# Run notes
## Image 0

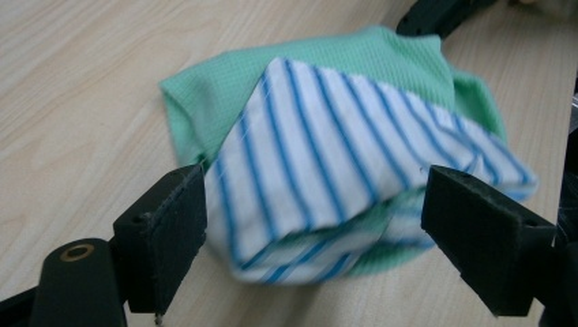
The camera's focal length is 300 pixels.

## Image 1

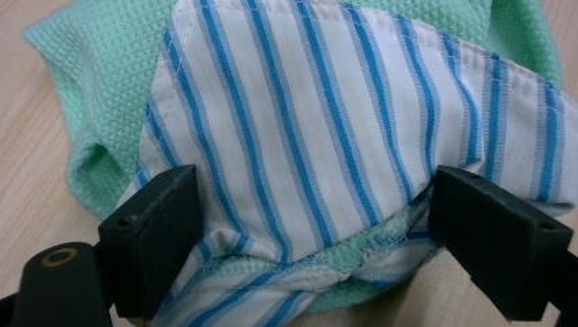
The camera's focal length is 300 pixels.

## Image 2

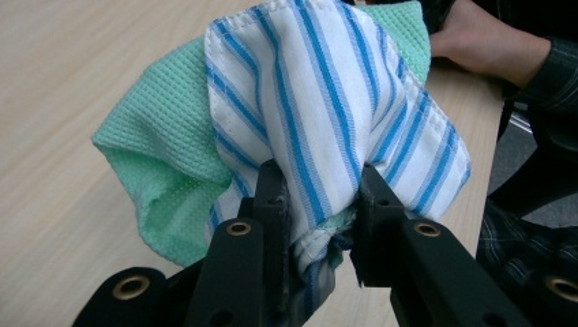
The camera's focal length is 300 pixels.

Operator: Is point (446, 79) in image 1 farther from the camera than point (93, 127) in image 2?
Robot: no
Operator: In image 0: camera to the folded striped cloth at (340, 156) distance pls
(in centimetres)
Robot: approximately 12.2cm
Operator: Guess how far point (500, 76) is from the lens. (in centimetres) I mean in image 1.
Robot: approximately 8.5cm
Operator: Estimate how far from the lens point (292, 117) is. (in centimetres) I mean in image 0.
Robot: approximately 13.5cm
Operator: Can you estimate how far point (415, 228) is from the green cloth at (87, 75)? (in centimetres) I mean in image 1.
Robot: approximately 11.2cm
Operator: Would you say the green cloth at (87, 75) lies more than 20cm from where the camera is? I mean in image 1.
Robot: no
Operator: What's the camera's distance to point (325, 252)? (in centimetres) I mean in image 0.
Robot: approximately 10.8cm
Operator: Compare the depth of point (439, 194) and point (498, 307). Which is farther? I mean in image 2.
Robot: point (439, 194)
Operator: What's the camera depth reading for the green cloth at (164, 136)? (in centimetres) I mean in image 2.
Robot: approximately 10.8cm
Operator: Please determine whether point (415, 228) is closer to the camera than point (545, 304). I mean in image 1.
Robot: no
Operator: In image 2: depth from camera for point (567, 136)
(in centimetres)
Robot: approximately 34.4cm
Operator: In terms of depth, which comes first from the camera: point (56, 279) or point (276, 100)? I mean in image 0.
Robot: point (56, 279)
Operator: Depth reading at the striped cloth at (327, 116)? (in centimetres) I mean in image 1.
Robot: approximately 8.5cm
